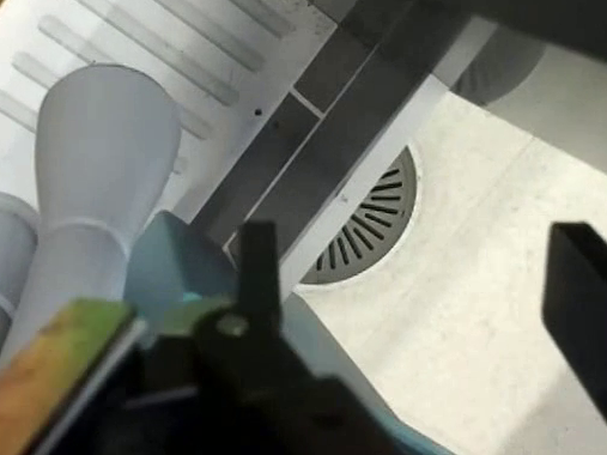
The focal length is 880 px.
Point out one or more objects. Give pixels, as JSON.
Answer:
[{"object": "faucet", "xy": [108, 143]}]

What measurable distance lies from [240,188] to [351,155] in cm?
7.3

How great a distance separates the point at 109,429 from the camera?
108 millimetres

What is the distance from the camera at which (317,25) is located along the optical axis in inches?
14.10

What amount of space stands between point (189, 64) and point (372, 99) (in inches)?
3.62

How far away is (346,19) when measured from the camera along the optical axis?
300mm

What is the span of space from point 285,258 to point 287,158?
55 millimetres

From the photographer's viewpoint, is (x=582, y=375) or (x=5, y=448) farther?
(x=582, y=375)

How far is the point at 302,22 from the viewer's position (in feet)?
1.169

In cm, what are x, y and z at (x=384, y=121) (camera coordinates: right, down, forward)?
(2.6, -3.4, 28.3)

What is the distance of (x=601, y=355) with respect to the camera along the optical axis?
14.5 cm

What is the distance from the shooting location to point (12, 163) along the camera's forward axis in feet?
1.141

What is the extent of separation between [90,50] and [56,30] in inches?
0.59

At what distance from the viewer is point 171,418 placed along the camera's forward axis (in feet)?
0.384

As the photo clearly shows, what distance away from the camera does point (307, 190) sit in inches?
11.75

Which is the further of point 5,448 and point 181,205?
point 181,205

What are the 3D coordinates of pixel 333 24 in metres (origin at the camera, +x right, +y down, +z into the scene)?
(0.012, -0.084, 0.359)
